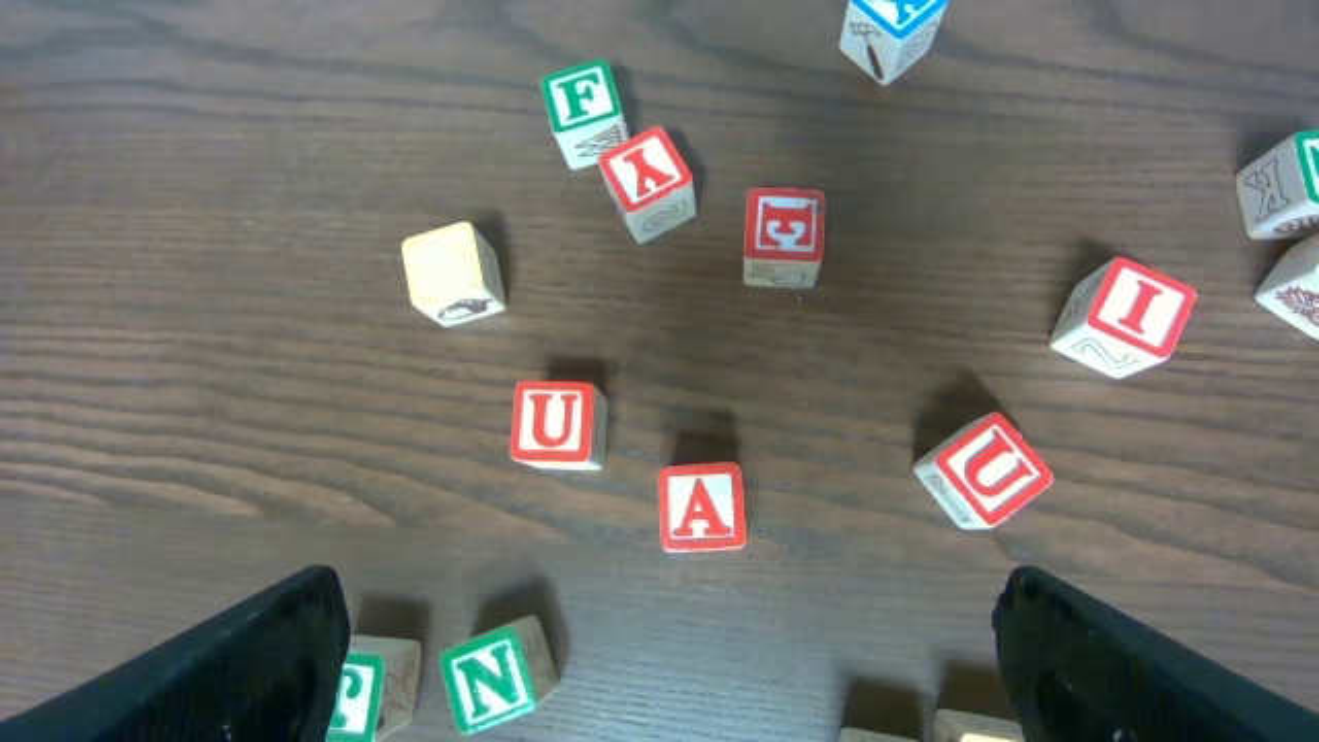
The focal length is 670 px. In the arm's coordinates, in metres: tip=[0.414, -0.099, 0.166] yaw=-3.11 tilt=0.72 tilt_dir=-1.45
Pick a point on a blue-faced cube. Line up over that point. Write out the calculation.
Blue-faced cube: pixel (903, 34)
Spot straight below the gripper: (694, 572)
Gap right in the picture ≈ 0.088 m
Gap up in the picture ≈ 0.213 m
Picture right, in the arm's axes = (cos(yaw), sin(yaw)) = (cos(-3.11), sin(-3.11)) = (-1.000, -0.032)
Picture up, in the arm's axes = (-sin(yaw), cos(yaw)) = (0.032, -1.000)
Move = gap right × picture right + gap up × picture up = 0.088 × (-1.000, -0.032) + 0.213 × (0.032, -1.000) = (-0.081, -0.216) m
Goal = tip + move = (0.414, -0.099) + (-0.081, -0.216) = (0.333, -0.315) m
Length of the move = √((-0.081)² + (-0.216)²) = 0.231 m
Lined up already (within 0.02 m)? 0.231 ≥ 0.02, so no
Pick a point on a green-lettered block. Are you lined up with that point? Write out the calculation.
Green-lettered block: pixel (580, 91)
Spot straight below the gripper: (694, 572)
Gap right in the picture ≈ -0.047 m
Gap up in the picture ≈ 0.197 m
Picture right, in the arm's axes = (cos(yaw), sin(yaw)) = (cos(-3.11), sin(-3.11)) = (-1.000, -0.032)
Picture up, in the arm's axes = (-sin(yaw), cos(yaw)) = (0.032, -1.000)
Move = gap right × picture right + gap up × picture up = -0.047 × (-1.000, -0.032) + 0.197 × (0.032, -1.000) = (0.053, -0.195) m
Goal = tip + move = (0.414, -0.099) + (0.053, -0.195) = (0.467, -0.294) m
Length of the move = √(0.053² + (-0.195)²) = 0.202 m
Lined up (within 0.02 m)? 0.202 ≥ 0.02, so no
